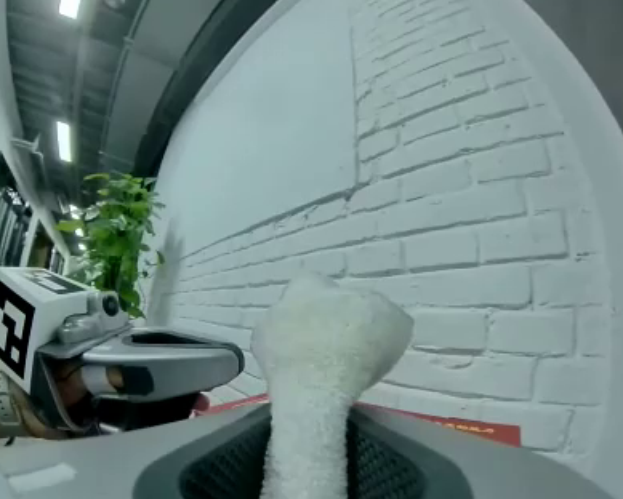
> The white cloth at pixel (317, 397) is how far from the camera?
Around 0.074 m.
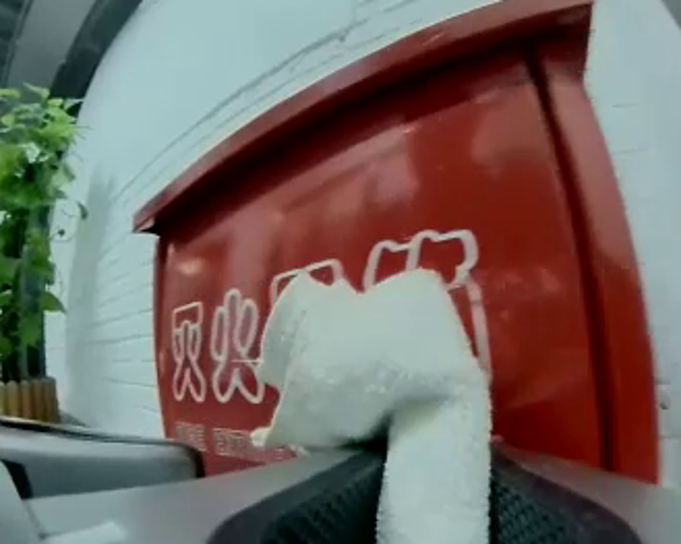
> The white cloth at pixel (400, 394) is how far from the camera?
Around 0.084 m.
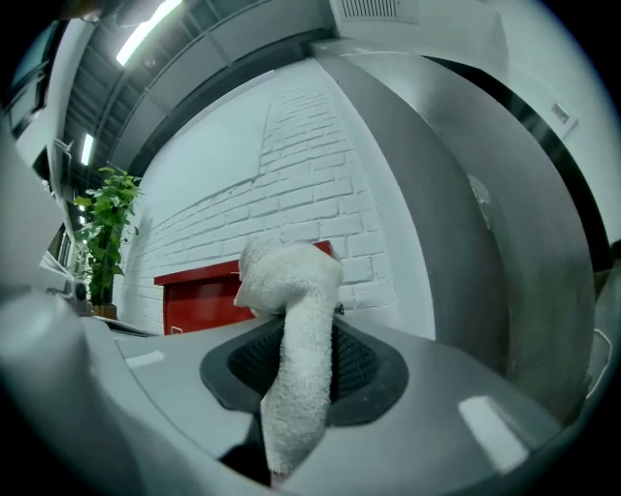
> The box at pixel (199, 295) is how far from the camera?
Around 0.185 m.
